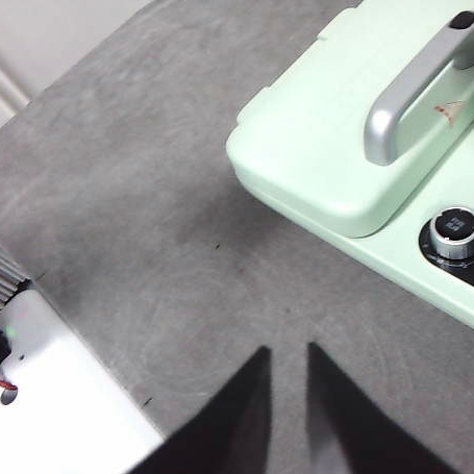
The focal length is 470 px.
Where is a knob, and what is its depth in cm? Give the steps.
Location: (457, 239)
Endpoints: (456, 207), (456, 259)
Apparent size = 259 - 207 = 52 px
True size ≈ 3.6 cm
Distance = focal length × true size / apparent size = 470 × 3.6 / 52 = 32.5 cm
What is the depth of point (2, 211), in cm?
61.8
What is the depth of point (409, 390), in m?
0.344
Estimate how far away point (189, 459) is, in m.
0.073
